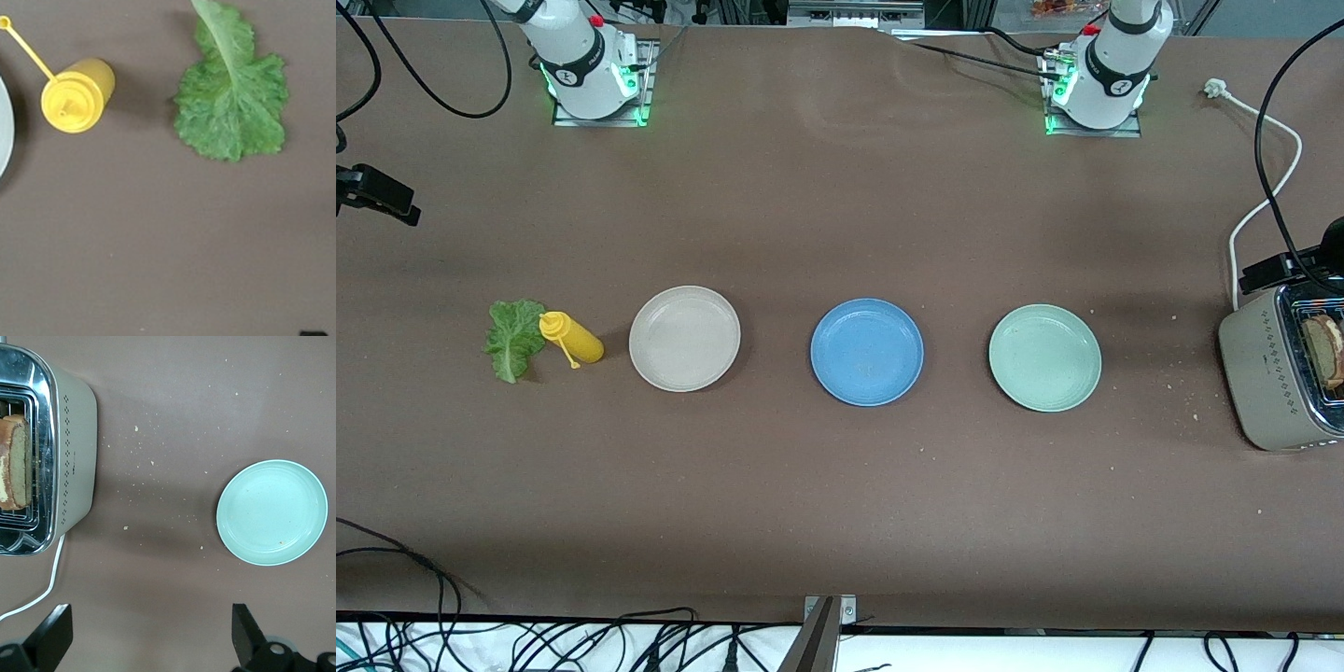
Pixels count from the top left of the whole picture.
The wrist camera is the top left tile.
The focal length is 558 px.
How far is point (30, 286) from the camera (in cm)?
61.4
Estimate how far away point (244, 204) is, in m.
0.59
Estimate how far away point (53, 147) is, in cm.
57.8
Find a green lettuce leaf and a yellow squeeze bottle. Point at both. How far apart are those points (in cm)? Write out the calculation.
Green lettuce leaf: at (231, 91), depth ~ 54.0 cm
Yellow squeeze bottle: at (76, 96), depth ~ 41.5 cm
Offset in the image plane ~ 12.9 cm
Depth offset = 54.0 - 41.5 = 12.5 cm
Total distance = sqrt(offset in the image plane**2 + depth offset**2) = sqrt(12.9**2 + 12.5**2) = 18.0 cm
